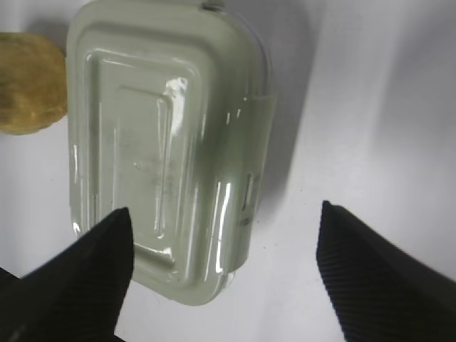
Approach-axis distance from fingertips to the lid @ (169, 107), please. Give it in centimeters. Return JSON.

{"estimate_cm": 4.9}

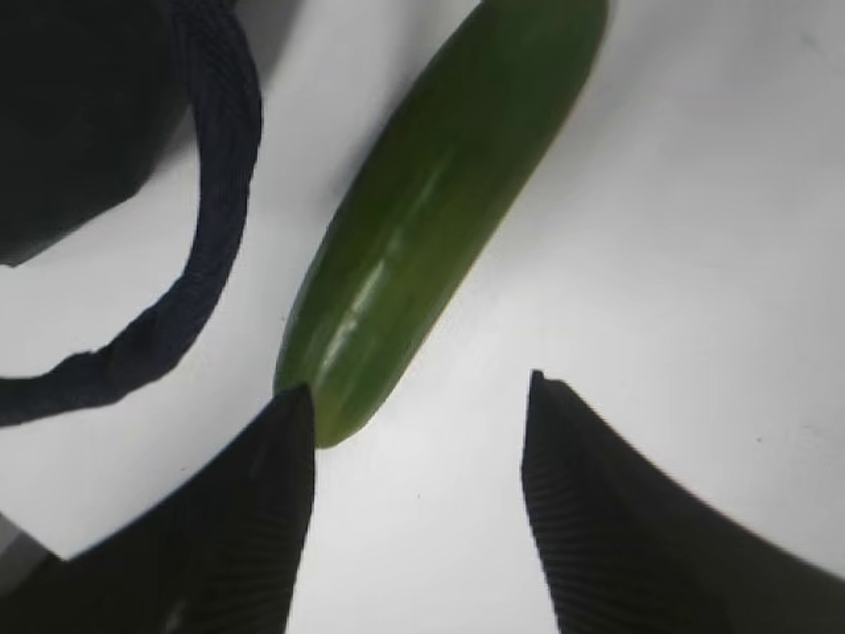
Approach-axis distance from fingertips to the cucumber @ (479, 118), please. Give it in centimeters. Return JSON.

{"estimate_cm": 8.8}

